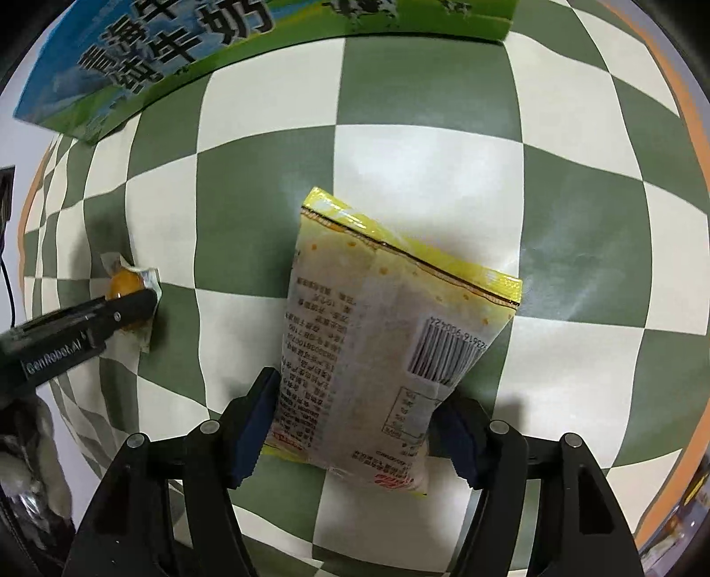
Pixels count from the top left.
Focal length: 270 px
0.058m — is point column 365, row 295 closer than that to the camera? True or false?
False.
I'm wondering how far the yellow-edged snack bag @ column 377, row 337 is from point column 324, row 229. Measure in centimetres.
~4cm.
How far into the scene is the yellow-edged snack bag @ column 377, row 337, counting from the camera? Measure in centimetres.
~10cm.
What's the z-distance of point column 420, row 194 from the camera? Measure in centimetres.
~10cm.
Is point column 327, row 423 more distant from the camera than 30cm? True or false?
False.
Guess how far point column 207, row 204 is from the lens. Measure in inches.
~5in.
